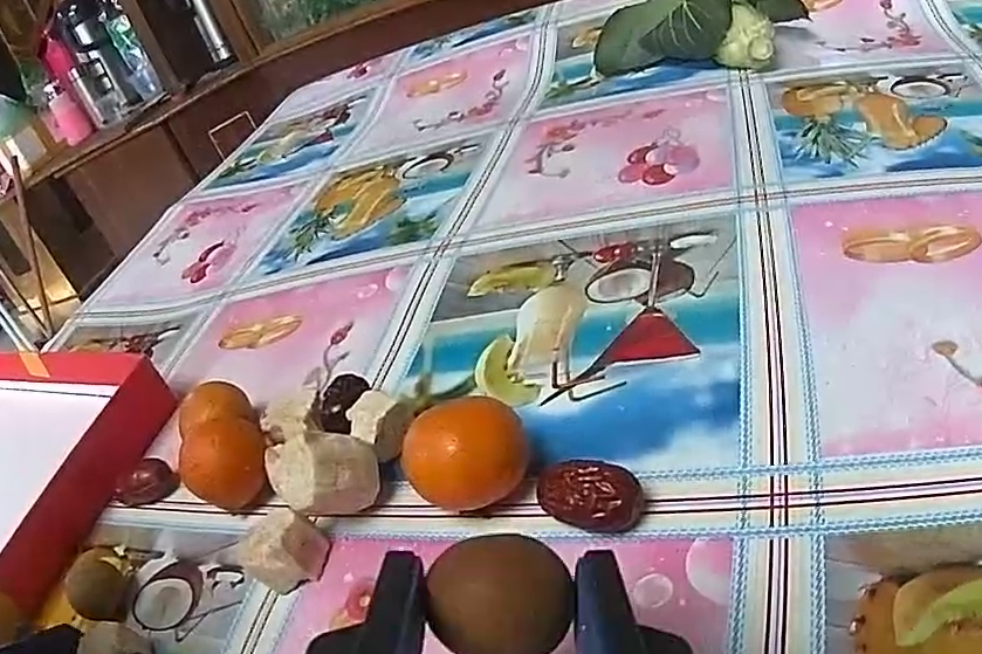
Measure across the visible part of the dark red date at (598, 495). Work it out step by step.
Physical size ≈ 2.8 cm
Opposite edges: (536, 487), (644, 501)
Apparent size = √((644 - 536)² + (501 - 487)²) = 109 px
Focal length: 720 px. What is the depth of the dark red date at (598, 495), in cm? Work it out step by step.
Distance = focal length · physical size / apparent size = 720 · 2.8 / 109 = 18.5 cm
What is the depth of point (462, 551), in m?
0.119
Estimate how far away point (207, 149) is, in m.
1.453
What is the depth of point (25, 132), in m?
1.606
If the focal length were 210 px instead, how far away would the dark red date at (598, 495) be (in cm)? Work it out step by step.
Distance = focal length · physical size / apparent size = 210 · 2.8 / 109 = 5.4 cm
